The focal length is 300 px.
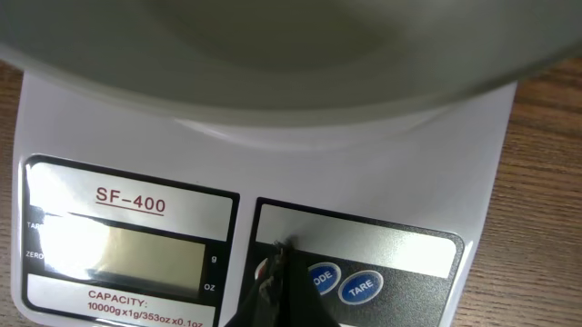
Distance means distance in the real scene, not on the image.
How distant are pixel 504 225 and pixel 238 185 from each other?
0.351ft

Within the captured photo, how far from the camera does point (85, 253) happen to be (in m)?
0.10

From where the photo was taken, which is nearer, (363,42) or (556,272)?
(363,42)

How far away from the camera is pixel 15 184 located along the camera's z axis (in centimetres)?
9.5

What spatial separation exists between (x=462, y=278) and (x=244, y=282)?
74 mm

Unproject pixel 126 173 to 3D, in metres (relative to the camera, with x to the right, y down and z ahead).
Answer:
(-0.053, 0.003, 0.094)

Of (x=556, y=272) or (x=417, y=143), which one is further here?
(x=556, y=272)

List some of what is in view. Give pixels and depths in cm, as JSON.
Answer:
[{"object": "blue TARE button", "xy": [362, 288], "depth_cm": 9.9}, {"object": "scale", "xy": [272, 155], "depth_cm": 9.3}, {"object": "display", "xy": [123, 254], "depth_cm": 9.9}]

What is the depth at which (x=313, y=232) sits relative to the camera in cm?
9.6

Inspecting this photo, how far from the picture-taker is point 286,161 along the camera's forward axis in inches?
3.65

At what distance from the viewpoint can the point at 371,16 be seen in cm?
10.0

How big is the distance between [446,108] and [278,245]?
0.225ft

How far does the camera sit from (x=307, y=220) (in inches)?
3.77

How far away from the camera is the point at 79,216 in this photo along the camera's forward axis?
9.7 centimetres

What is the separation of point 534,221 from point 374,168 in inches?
3.13

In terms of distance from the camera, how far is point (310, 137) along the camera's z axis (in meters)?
0.09

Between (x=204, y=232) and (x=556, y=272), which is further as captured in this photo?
(x=556, y=272)

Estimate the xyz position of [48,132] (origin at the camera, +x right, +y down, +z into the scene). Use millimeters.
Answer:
(-77, -10, 93)
